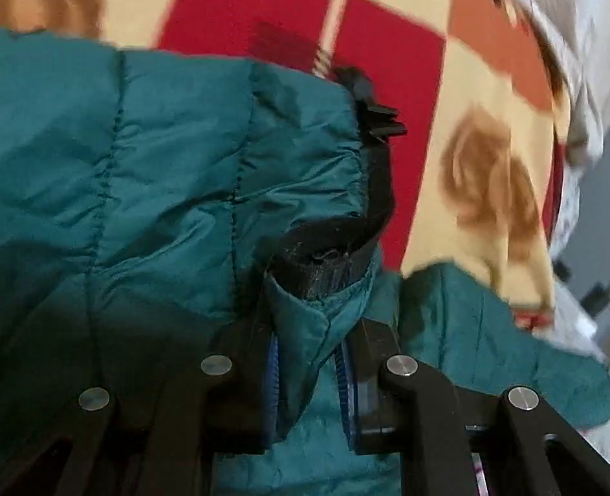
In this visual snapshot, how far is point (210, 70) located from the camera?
137 mm

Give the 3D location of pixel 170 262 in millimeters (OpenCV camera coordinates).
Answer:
(-50, 6, 142)

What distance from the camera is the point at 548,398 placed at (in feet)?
1.128

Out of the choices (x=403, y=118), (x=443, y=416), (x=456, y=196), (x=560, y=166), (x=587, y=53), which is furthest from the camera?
(x=587, y=53)

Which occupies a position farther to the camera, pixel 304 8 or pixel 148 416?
pixel 304 8

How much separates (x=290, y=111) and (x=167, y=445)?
0.402 ft

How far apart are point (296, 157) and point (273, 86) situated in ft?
0.100

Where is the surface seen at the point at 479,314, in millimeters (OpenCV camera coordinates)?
(147, 60, 315)

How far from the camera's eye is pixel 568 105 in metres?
0.472

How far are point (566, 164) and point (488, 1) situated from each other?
391 mm

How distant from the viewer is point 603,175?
81.9 cm

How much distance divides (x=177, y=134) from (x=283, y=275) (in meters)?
0.070

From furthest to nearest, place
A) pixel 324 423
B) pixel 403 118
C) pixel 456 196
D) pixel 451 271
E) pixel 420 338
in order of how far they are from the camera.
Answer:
pixel 456 196 > pixel 403 118 > pixel 451 271 > pixel 420 338 > pixel 324 423

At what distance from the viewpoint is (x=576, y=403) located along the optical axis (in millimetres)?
352

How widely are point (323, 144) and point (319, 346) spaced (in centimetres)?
7.9

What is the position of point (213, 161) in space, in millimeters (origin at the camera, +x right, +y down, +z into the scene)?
(-33, -31, 140)

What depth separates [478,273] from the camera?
41.2 centimetres

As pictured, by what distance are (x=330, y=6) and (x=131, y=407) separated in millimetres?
332

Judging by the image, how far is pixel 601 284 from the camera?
0.709 metres

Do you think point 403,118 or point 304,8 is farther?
point 403,118

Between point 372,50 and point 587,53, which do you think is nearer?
point 372,50

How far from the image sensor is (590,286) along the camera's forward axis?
28.37 inches

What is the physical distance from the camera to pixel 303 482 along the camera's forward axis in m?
0.204
